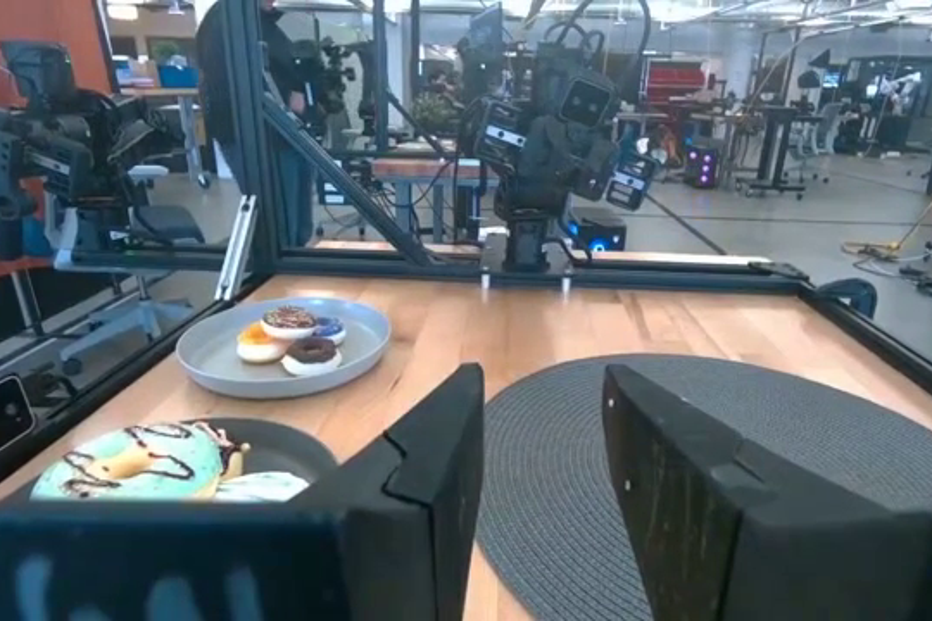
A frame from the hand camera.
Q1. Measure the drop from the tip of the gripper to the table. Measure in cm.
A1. 19

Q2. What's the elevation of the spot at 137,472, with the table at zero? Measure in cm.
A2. 7

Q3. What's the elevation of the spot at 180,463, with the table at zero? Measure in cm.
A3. 7

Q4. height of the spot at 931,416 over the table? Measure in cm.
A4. 0

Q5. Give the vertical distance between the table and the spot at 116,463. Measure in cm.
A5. 7

